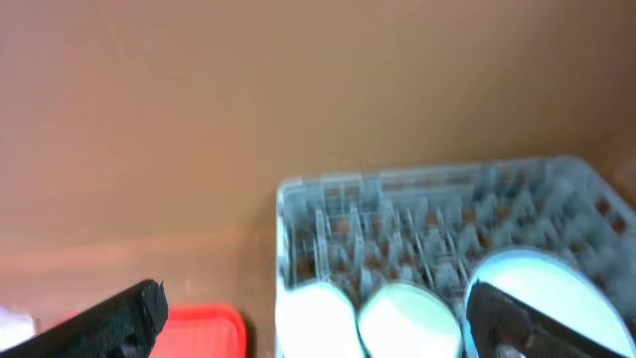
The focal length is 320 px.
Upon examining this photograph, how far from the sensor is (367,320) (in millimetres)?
367

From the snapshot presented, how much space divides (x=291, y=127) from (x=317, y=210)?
0.162 metres

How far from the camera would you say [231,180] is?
0.493 meters

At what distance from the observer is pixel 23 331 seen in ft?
1.535

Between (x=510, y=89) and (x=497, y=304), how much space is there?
44.0 centimetres

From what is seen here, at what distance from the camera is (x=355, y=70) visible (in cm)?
38.5

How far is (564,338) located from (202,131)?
422 mm

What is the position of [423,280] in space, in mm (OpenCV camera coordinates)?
(163, 155, 483)

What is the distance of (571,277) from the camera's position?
32.3 centimetres

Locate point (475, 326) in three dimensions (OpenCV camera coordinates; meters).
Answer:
(0.045, 0.042, 0.090)

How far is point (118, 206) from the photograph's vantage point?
1.656 ft

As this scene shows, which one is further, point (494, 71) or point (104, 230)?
point (104, 230)

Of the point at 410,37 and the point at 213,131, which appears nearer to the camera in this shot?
the point at 410,37

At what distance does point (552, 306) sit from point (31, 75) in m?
0.599

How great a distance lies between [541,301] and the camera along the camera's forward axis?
0.333 m

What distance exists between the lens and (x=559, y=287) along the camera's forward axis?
32.8cm

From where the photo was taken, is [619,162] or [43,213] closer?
[43,213]

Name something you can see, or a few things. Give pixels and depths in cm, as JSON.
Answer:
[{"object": "light blue small bowl", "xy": [313, 318], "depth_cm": 35.3}, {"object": "large grey plastic grid rack", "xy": [436, 229], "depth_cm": 53.5}, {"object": "light blue round plate", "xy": [542, 297], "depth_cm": 33.4}, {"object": "pale green small bowl", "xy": [407, 318], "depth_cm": 34.3}]
